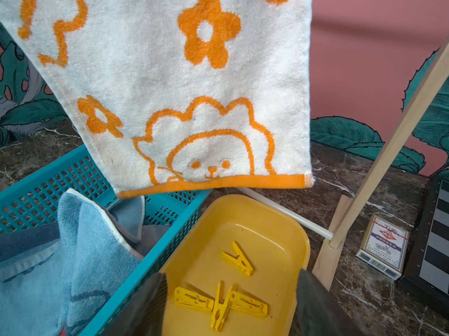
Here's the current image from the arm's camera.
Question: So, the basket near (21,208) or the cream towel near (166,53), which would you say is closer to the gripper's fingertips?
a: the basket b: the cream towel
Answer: b

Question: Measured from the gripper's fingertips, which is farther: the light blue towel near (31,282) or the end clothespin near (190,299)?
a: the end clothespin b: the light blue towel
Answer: b

